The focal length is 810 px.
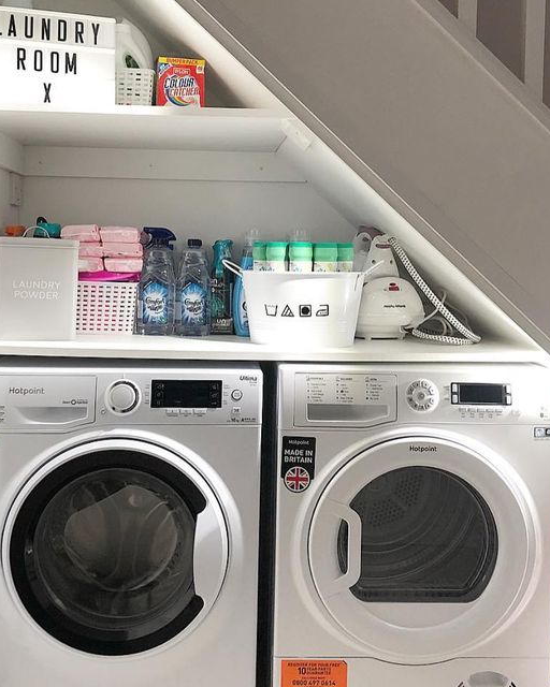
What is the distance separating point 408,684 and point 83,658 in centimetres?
81

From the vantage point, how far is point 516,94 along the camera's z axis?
0.96 meters

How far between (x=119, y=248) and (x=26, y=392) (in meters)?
0.54

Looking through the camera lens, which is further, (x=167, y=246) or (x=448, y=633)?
(x=167, y=246)

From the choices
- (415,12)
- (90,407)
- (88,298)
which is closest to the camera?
(415,12)

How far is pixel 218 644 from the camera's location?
6.70 feet

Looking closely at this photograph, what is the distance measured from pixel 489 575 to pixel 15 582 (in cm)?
116

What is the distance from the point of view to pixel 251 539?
2.03 m

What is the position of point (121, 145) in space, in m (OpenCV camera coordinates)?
(-0.48, -0.62, 2.51)

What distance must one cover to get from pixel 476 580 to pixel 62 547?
3.39 ft

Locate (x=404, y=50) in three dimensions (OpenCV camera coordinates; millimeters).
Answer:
(150, -339, 934)

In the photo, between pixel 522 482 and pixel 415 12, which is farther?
pixel 522 482

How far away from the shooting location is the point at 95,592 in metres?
2.05

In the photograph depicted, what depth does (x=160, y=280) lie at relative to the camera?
93.1 inches

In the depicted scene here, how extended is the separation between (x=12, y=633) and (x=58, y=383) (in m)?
0.62

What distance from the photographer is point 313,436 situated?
2007 mm

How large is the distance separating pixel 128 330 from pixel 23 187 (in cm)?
63

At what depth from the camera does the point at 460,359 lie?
205 cm

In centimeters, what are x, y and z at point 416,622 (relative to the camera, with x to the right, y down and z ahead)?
(35, 69, 205)

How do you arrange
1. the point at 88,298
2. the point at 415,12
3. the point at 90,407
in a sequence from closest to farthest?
the point at 415,12 < the point at 90,407 < the point at 88,298

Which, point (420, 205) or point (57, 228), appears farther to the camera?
point (57, 228)

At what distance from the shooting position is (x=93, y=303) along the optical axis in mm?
2324

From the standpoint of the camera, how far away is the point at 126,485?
6.68 feet
